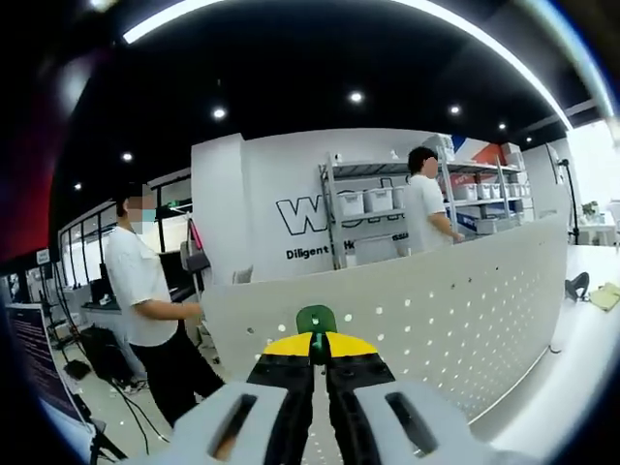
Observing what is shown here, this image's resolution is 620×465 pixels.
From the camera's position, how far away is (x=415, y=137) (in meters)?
2.736

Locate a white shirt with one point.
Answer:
(145, 291)

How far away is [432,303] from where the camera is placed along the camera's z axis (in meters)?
0.154

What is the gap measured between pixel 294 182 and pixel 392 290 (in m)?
2.564

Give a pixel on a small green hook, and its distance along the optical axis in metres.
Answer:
[316, 319], 0.118 metres

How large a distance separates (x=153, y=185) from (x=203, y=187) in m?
1.707

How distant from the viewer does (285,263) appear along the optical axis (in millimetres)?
2567

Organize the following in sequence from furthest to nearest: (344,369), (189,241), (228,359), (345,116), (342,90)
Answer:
(345,116) → (342,90) → (189,241) → (228,359) → (344,369)

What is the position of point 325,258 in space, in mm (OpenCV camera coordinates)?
(120, 266, 2604)

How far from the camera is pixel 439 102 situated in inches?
89.95

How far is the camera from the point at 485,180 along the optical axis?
2789 mm

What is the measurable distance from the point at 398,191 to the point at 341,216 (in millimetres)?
710

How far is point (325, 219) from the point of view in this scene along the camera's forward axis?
260.8cm

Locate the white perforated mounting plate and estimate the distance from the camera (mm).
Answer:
(446, 310), 156 mm

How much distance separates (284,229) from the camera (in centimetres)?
256.8

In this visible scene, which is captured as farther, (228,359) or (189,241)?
(189,241)

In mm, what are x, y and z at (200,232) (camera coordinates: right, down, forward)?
(-1386, -52, 2182)

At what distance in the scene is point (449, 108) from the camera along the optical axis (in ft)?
7.725

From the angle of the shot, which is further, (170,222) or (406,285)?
(170,222)

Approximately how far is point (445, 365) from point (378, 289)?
13.9cm
